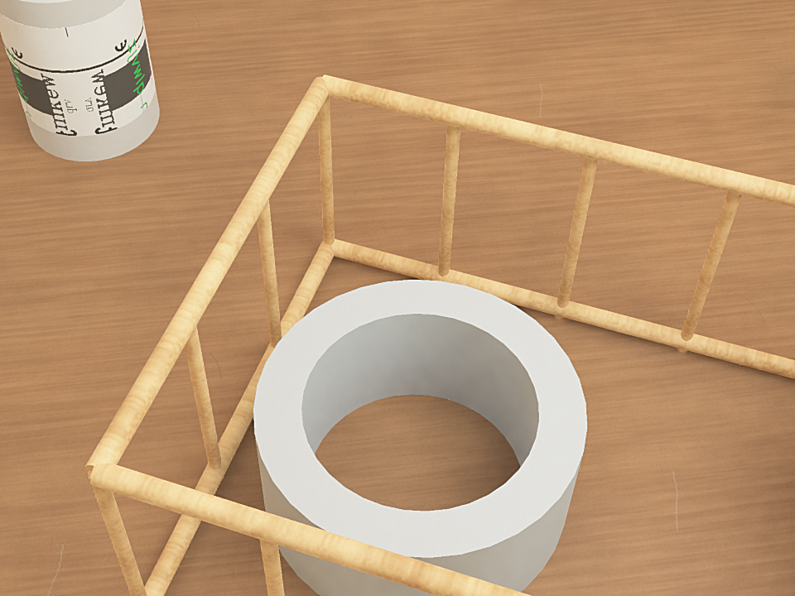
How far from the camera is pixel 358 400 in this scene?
427 mm

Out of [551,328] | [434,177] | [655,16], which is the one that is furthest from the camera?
[655,16]

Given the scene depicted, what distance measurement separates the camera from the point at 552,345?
1.281 feet

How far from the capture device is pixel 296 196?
1.640 ft

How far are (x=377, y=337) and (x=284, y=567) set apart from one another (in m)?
0.083

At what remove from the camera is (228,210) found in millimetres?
494

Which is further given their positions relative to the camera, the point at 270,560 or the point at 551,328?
the point at 551,328

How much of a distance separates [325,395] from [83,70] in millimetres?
176

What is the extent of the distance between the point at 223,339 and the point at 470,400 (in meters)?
0.099

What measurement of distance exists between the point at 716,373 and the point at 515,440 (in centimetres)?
8.7

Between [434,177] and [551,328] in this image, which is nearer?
[551,328]

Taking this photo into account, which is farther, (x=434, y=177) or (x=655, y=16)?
(x=655, y=16)

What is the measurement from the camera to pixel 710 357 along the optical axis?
0.449 m

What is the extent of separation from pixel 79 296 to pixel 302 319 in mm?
115

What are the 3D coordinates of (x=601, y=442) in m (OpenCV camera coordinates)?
(0.074, 0.052, 0.423)

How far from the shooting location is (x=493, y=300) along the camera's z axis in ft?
1.321

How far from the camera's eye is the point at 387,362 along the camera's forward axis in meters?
0.417

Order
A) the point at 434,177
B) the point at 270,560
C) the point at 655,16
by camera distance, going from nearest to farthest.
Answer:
the point at 270,560 → the point at 434,177 → the point at 655,16

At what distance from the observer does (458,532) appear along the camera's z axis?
346mm

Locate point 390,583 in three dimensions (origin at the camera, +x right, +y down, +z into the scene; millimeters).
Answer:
(-2, 87, 355)

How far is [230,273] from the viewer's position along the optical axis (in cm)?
47.1

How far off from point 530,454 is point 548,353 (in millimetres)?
41

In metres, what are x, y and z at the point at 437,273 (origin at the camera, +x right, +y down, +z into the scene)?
(0.016, -0.010, 0.463)
